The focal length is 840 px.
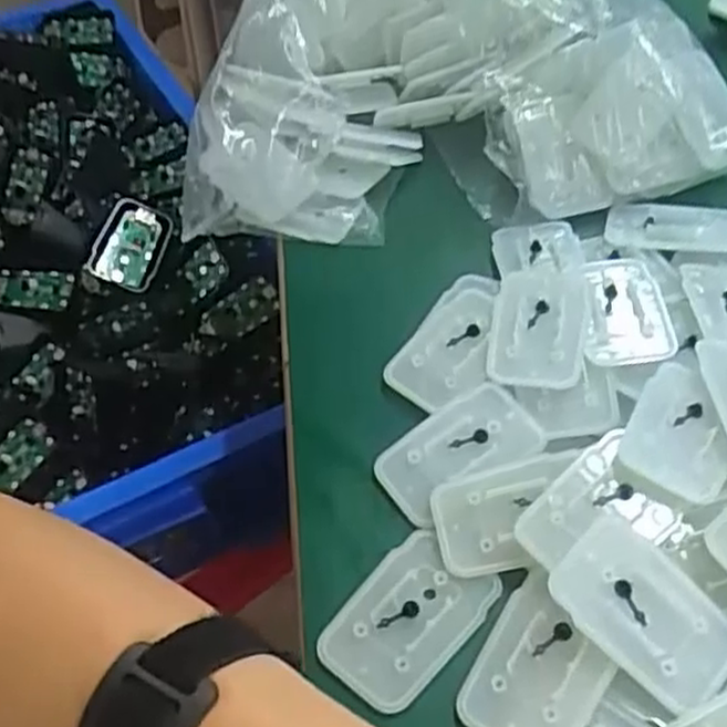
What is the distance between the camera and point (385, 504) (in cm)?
35.7

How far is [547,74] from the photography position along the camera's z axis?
17.43 inches

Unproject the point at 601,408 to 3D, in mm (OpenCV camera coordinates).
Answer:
(102, 20, 354)

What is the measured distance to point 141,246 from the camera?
0.616 m

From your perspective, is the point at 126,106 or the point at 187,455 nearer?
the point at 187,455

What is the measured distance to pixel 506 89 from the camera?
17.54 inches

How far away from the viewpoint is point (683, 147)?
17.35 inches

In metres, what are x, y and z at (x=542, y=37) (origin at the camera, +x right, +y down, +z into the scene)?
(0.098, -0.178, 0.455)

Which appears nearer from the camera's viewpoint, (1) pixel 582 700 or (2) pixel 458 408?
(1) pixel 582 700

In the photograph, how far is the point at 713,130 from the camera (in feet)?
1.435

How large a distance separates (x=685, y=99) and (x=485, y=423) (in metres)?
0.219

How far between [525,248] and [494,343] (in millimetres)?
78

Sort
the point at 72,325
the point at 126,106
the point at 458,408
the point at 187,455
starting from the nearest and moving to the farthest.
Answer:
the point at 458,408 < the point at 187,455 < the point at 72,325 < the point at 126,106

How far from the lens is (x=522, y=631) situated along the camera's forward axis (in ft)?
0.996

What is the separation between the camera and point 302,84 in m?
0.482

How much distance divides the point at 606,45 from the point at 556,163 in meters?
0.065

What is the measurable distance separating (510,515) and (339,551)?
0.071 meters

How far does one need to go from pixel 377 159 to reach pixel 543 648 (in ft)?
0.928

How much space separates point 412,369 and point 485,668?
0.141 metres

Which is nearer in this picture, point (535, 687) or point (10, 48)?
point (535, 687)

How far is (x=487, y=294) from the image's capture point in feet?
1.326

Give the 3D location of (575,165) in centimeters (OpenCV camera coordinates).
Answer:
(11.4, -10.6, 44.3)

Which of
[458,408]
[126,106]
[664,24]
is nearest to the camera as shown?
[458,408]
